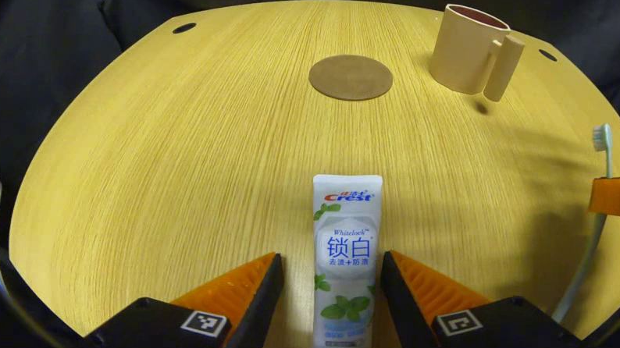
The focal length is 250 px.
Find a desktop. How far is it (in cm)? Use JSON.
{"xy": [189, 145], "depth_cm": 18.3}
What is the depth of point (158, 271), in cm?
11.6
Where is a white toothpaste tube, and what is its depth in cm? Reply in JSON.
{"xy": [342, 271], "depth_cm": 11.3}
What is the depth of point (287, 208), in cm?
15.5
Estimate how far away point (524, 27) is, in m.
0.456
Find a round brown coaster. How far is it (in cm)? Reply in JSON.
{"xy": [350, 77], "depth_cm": 24.5}
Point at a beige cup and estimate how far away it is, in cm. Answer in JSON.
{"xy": [472, 58], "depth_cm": 20.4}
